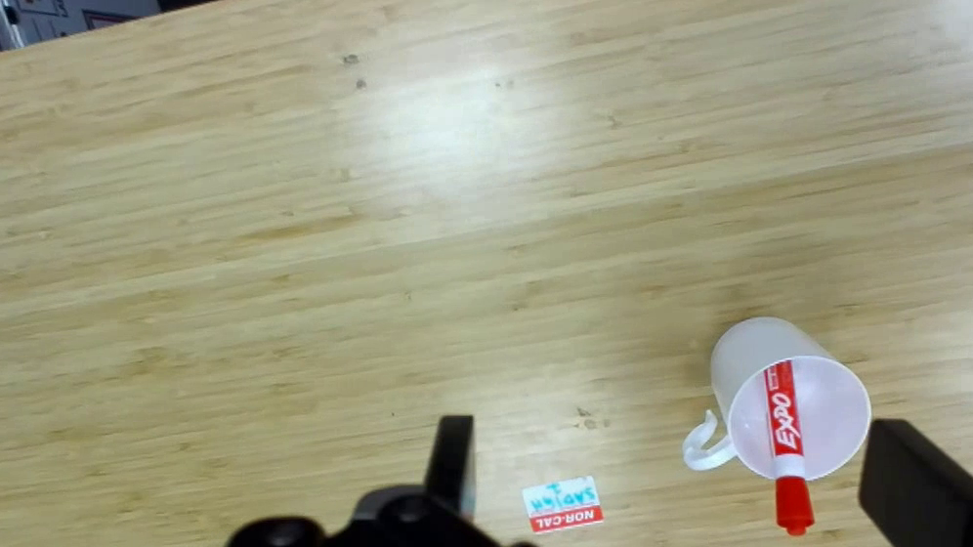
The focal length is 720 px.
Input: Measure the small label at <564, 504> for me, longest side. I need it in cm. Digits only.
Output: 5.2
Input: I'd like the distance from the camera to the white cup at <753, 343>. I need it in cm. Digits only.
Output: 40.8
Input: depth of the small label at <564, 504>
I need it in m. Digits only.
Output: 0.504
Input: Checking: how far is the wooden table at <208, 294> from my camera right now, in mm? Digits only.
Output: 467
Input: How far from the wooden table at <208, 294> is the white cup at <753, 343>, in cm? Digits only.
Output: 34.4
